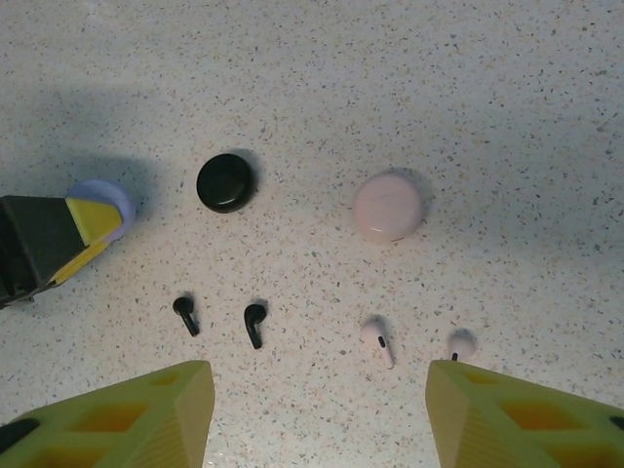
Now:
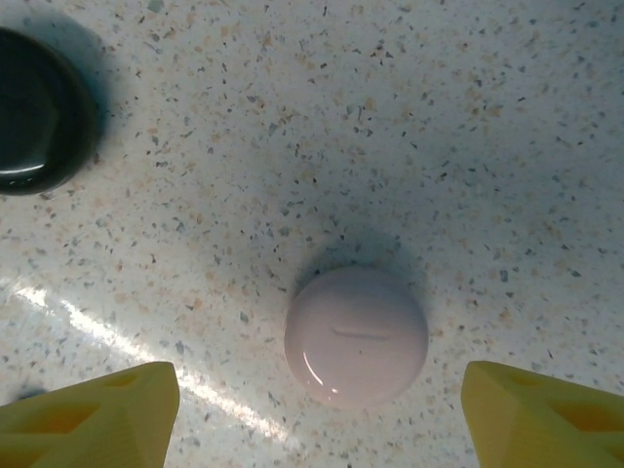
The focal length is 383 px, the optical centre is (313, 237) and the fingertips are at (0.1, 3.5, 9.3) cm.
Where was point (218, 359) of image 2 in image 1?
[333, 252]
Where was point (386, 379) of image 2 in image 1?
[403, 213]
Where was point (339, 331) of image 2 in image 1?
[373, 201]
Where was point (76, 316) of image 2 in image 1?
[265, 258]
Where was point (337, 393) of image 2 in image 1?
[384, 230]
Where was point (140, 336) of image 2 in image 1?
[295, 256]
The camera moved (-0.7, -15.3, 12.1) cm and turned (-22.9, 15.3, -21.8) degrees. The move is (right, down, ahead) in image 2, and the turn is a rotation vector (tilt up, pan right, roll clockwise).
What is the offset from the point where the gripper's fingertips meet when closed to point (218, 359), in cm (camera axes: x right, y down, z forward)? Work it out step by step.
In image 1: (333, 252)
Lens distortion: small
Corrected for the turn = (333, 252) rotated by (22.9, -15.3, 21.8) degrees = (252, 80)
Disparity in y = 80 - 359 = -279 px
Pixels from centre = 80 - 237 = -157 px
Depth = (focal length * move down - pixels from centre * move ahead) / disparity = (383 * (-15.3) - (-157) * 12.1) / (-279) = (-5859.9 - (-1899.7)) / (-279) = -3960.2 / (-279) = 14.2 cm
Right of the camera = (x - centre x) * depth / focal length = (218 - 313) * 14.2 / 383 = -3.5 cm
Down from the camera = (y - centre y) * depth / focal length = (359 - 237) * 14.2 / 383 = 4.5 cm
From the fingertips = (right, down, depth) - fingertips = (-3.5, 4.5, 14.2) - (0.1, 3.5, 9.3) = (-3.6, 1.0, 4.9) cm
Between the fingers? no
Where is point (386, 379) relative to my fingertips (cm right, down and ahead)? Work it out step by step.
In image 1: (403, 213)
Lens distortion: small
Corrected for the turn = (403, 213) rotated by (22.9, -15.3, 21.8) degrees = (337, 72)
Disparity in y = 72 - 379 = -307 px
Pixels from centre = 72 - 237 = -165 px
Depth = (focal length * move down - pixels from centre * move ahead) / disparity = (383 * (-15.3) - (-165) * 12.1) / (-307) = (-5859.9 - (-1996.5)) / (-307) = -3863.4 / (-307) = 12.6 cm
Right of the camera = (x - centre x) * depth / focal length = (386 - 313) * 12.6 / 383 = 2.4 cm
Down from the camera = (y - centre y) * depth / focal length = (379 - 237) * 12.6 / 383 = 4.7 cm
From the fingertips = (right, down, depth) - fingertips = (2.4, 4.7, 12.6) - (0.1, 3.5, 9.3) = (2.3, 1.2, 3.3) cm
Between the fingers? no
